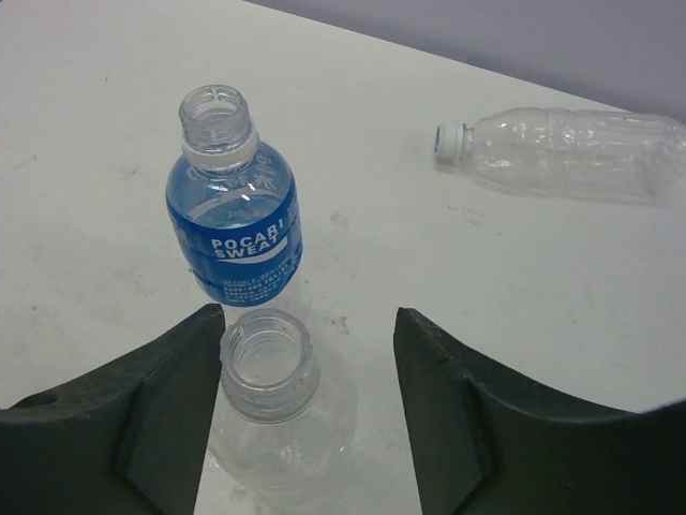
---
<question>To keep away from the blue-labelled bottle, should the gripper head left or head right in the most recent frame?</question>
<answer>right</answer>
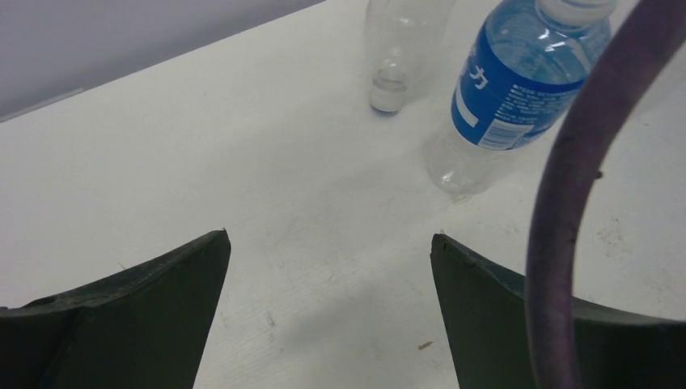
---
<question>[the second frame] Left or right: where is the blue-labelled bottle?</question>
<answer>right</answer>
